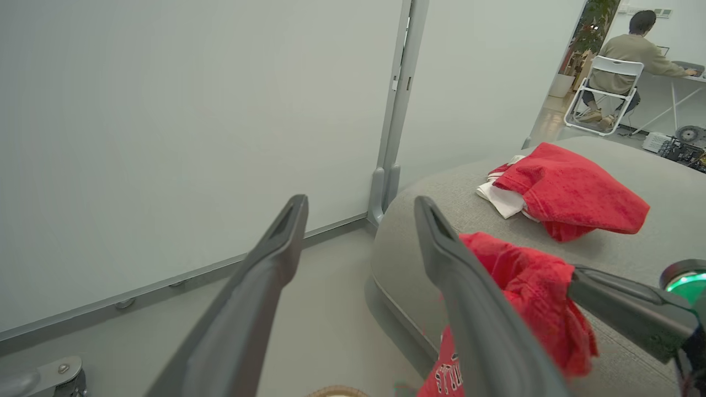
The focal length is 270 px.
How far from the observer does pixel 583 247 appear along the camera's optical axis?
371 millimetres

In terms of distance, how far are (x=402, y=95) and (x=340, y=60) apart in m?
0.225

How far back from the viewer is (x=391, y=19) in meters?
0.603

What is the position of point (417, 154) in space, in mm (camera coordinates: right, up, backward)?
(209, 114, -887)

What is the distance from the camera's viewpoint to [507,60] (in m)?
0.930

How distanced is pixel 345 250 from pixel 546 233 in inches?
21.16

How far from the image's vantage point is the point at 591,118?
2514 mm

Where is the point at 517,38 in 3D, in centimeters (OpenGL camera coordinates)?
(56.4, 51.9, -90.5)

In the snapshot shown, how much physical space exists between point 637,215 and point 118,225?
30.80 inches

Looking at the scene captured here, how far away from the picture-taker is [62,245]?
0.419 metres

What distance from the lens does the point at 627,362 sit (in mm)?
270

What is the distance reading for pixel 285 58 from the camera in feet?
1.652

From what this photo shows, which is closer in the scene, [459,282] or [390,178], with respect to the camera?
[459,282]

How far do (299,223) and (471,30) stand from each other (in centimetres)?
88.6

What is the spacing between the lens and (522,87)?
107.7 centimetres

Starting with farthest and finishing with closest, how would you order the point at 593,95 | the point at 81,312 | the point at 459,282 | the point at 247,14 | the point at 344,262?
1. the point at 593,95
2. the point at 344,262
3. the point at 81,312
4. the point at 247,14
5. the point at 459,282

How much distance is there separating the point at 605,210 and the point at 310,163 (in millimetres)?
540

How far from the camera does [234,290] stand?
68 millimetres

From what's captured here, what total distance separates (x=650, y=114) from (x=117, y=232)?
145.86 inches

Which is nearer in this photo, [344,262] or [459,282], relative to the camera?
[459,282]

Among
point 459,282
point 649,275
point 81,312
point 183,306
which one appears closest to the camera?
point 459,282

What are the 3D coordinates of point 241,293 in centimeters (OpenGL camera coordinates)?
(-2.8, -2.6, -6.7)
